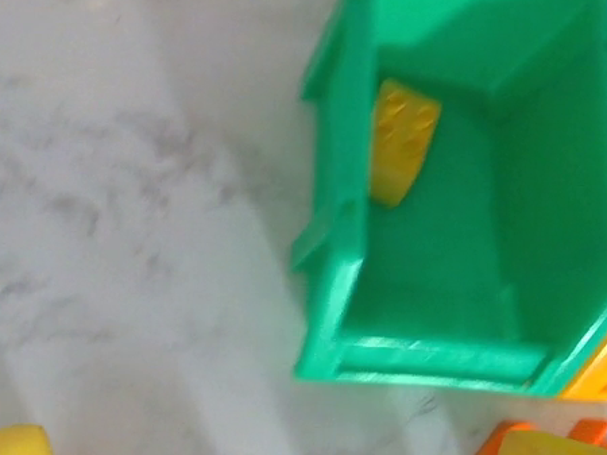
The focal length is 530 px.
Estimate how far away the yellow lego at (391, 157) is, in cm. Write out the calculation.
Real size ≈ 5.6 cm
Endpoints: (377, 200), (413, 90)
Apparent size = √((413 − 377)² + (200 − 90)²) = 116 px
Distance from the camera = focal length × real size ÷ apparent size = 530 × 5.6 ÷ 116 = 25.6 cm
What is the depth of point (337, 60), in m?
0.231
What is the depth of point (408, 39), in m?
0.260
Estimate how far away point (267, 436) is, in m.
0.237
